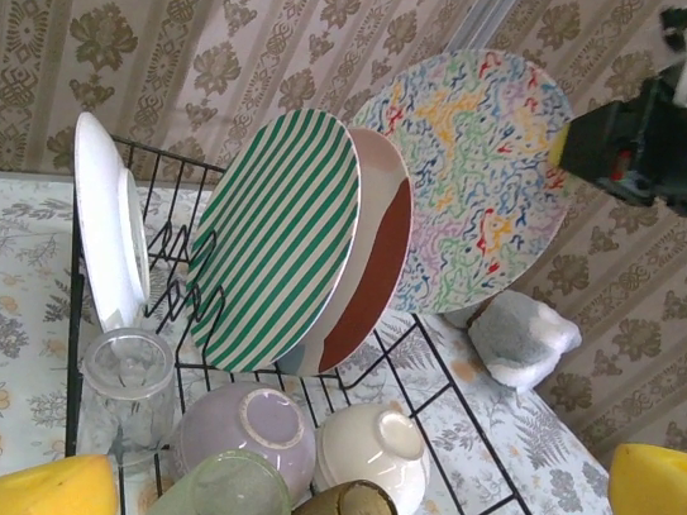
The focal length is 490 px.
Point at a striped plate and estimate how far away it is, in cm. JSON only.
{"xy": [282, 209], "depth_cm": 44.0}
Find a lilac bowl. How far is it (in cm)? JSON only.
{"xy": [253, 418], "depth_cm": 35.6}
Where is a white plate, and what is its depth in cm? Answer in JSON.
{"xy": [110, 217], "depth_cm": 33.8}
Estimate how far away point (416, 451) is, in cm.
42.1
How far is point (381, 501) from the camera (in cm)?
34.6
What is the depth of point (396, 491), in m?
0.399
